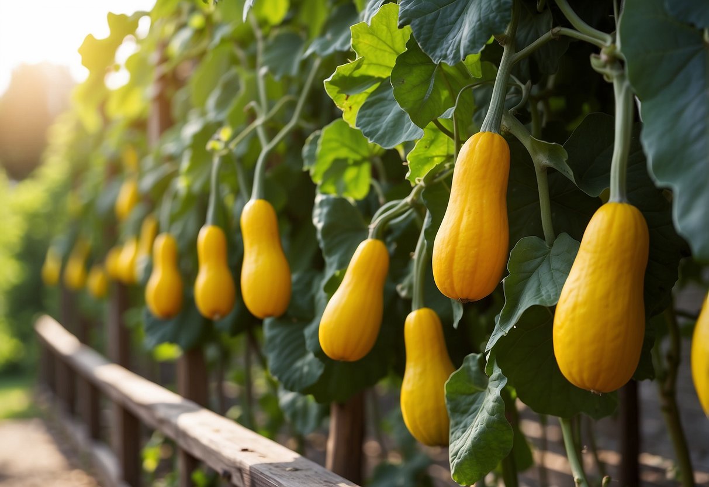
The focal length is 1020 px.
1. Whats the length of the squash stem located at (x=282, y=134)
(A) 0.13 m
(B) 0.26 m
B
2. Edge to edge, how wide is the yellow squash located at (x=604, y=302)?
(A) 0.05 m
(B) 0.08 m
B
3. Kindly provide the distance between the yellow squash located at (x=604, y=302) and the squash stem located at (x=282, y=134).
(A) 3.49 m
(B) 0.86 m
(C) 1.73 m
B
